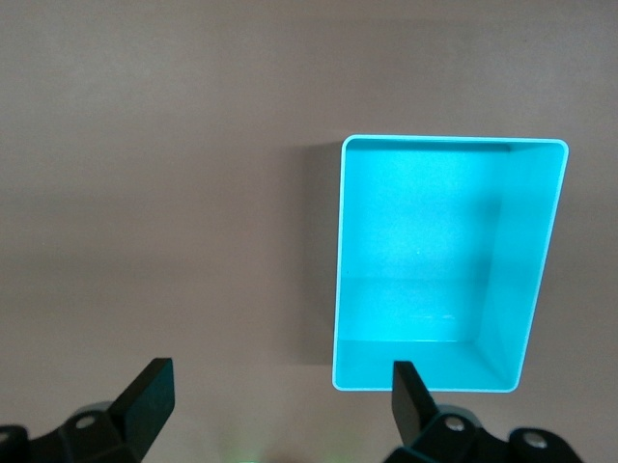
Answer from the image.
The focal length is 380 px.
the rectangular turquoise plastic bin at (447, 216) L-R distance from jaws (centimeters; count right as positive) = 20.1
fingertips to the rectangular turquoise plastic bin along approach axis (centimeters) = 35.3
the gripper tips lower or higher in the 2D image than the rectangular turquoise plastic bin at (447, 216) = lower
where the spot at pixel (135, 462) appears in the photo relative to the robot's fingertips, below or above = below
